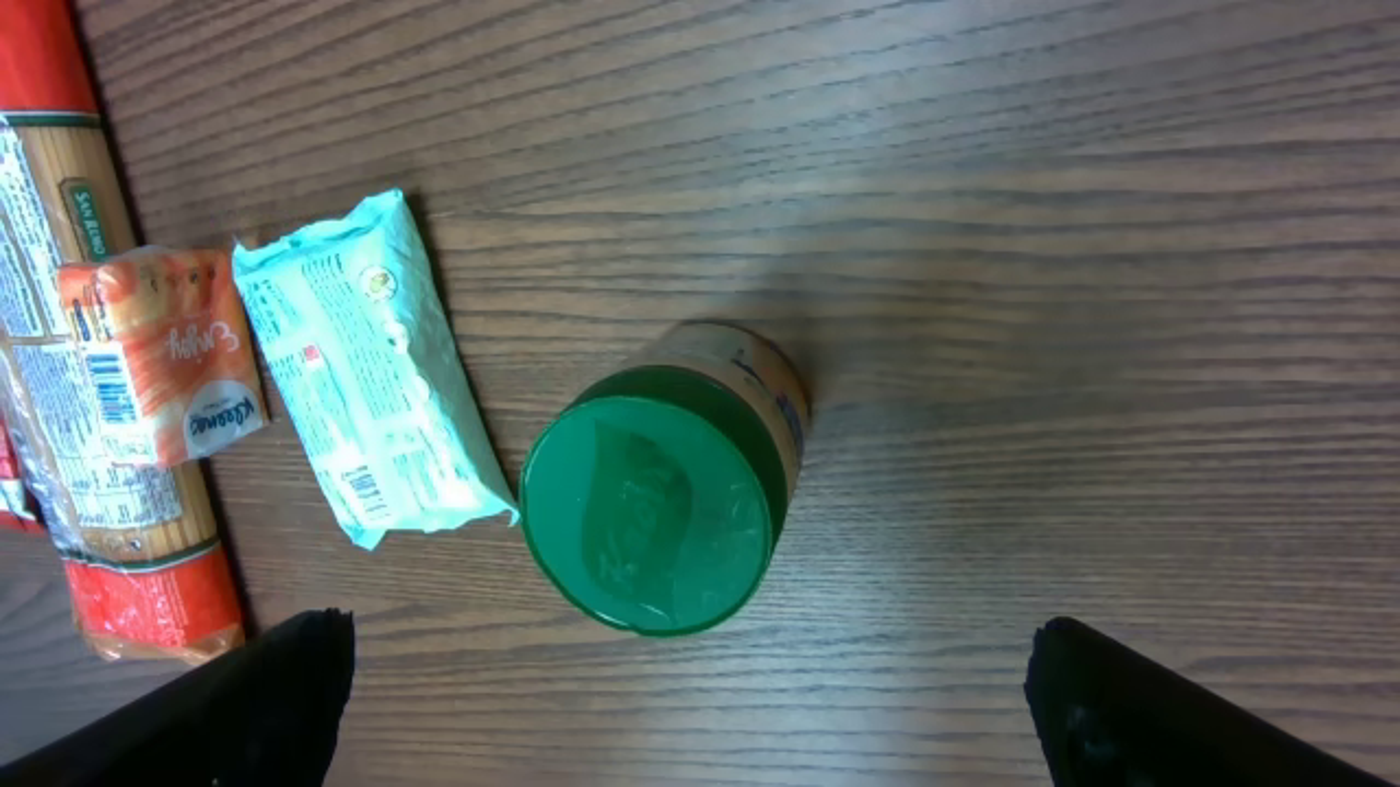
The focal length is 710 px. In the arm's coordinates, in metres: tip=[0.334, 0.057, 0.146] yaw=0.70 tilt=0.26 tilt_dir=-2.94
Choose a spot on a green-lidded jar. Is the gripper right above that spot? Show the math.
Green-lidded jar: at (659, 479)
Spot straight below the gripper: (772, 433)
Error right in the picture ≈ -0.025 m
Error up in the picture ≈ -0.009 m
Picture right, in the arm's axes = (cos(yaw), sin(yaw)) = (cos(0.70), sin(0.70)) = (0.765, 0.644)
Picture up, in the arm's axes = (-sin(yaw), cos(yaw)) = (-0.644, 0.765)
Move = error right * picture right + error up * picture up = -0.025 * (0.765, 0.644) + (-0.009) * (-0.644, 0.765) = (-0.013, -0.023) m
New position = tip + move = (0.334, 0.057) + (-0.013, -0.023) = (0.321, 0.034) m
Distance to move = sqrt((-0.013)^2 + (-0.023)^2) = 0.026 m
Lined up (within 0.02 m)? 0.026 >= 0.02, so no
